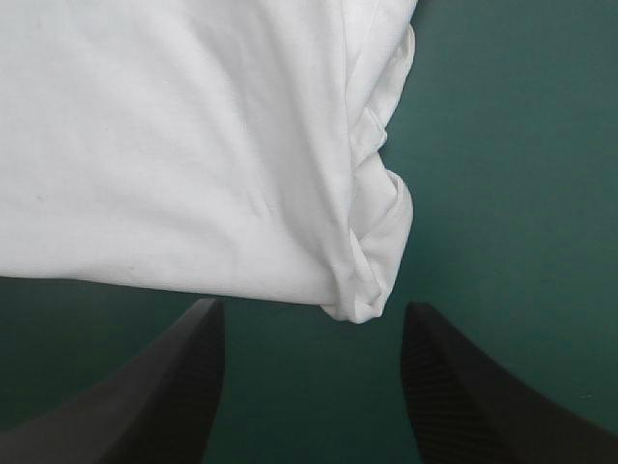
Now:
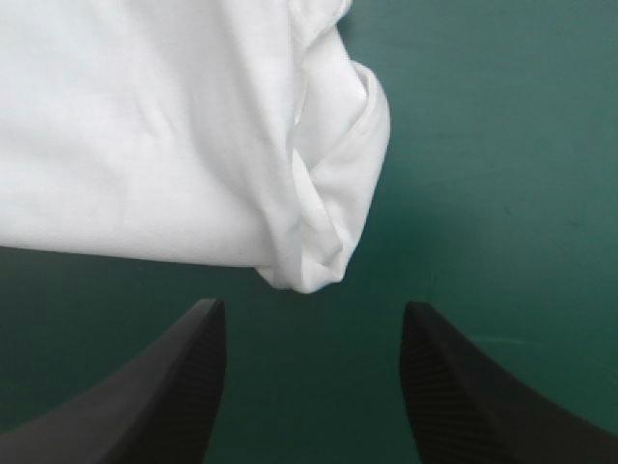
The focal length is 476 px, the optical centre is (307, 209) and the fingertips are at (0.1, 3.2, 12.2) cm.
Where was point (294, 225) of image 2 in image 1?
[351, 276]
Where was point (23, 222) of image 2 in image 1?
[168, 273]
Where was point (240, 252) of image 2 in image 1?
[314, 294]
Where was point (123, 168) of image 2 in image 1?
[237, 238]
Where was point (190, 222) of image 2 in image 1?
[281, 273]
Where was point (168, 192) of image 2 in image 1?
[267, 254]
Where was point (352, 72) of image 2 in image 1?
[387, 177]
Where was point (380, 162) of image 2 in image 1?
[406, 236]
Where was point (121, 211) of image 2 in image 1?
[235, 265]
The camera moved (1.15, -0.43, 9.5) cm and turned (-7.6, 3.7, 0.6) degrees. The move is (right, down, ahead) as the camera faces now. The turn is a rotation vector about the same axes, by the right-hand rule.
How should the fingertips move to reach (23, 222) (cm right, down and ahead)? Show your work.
Match in image 1: (168, 273)
Lens distortion: small
Without the rotation = (168, 273) rotated by (7.6, -3.7, -0.6) degrees = (136, 212)
Parallax in x = 136 - 23 = 113 px
Pixels from centre = 136 - 307 = -171 px
Depth = (focal length × move right - pixels from centre × move ahead) / parallax = (476 × 1.15 - (-171) × 9.5) / 113 = (547.4 - (-1624.5)) / 113 = 2171.9 / 113 = 19.2 cm
Right of the camera ≈ -11.3 cm
Down from the camera ≈ 0.5 cm
From the fingertips = (right, down, depth) - fingertips = (-11.3, 0.5, 19.2) - (0.1, 3.2, 12.2) = (-11.4, -2.7, 7.0) cm
Between the fingers? no
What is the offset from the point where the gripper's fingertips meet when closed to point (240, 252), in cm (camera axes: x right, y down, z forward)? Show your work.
Match in image 1: (314, 294)
Lens distortion: small
Without the rotation = (314, 294) rotated by (7.6, -3.7, -0.6) degrees = (284, 230)
Parallax in x = 284 - 240 = 44 px
Pixels from centre = 284 - 307 = -23 px
Depth = (focal length × move right - pixels from centre × move ahead) / parallax = (476 × 1.15 - (-23) × 9.5) / 44 = (547.4 - (-218.5)) / 44 = 765.9 / 44 = 17.4 cm
Right of the camera = (x - centre x) × depth / focal length = (240 - 307) × 17.4 / 476 = -2.4 cm
Down from the camera = (y - centre y) × depth / focal length = (252 - 209) × 17.4 / 476 = 1.6 cm
From the fingertips = (right, down, depth) - fingertips = (-2.4, 1.6, 17.4) - (0.1, 3.2, 12.2) = (-2.5, -1.6, 5.2) cm
Between the fingers? no
